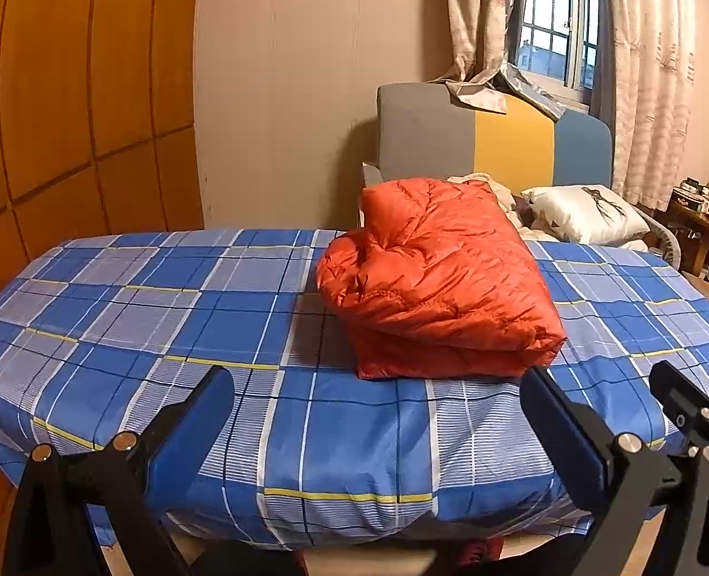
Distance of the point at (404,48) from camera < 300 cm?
Yep.
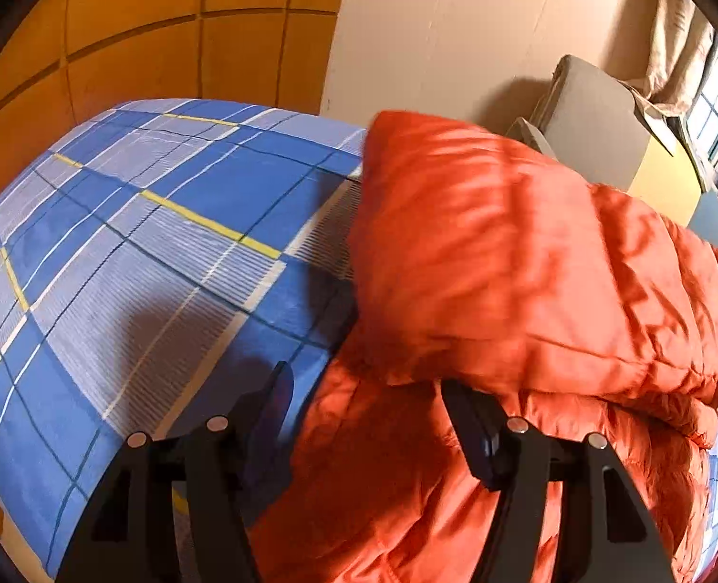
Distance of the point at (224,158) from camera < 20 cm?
Nope.
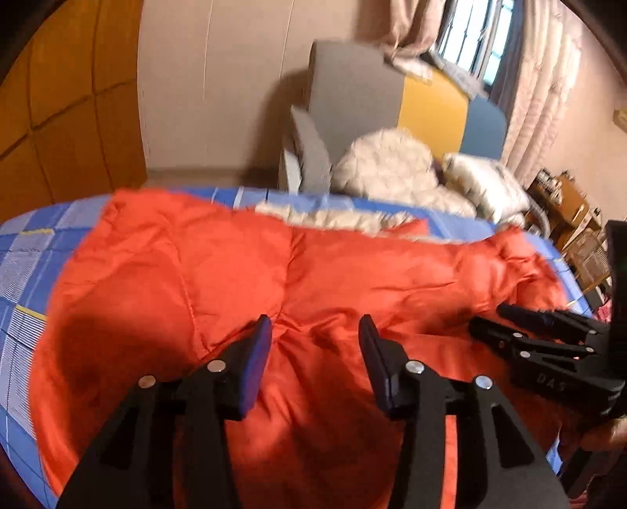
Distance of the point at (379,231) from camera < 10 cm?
Nope.
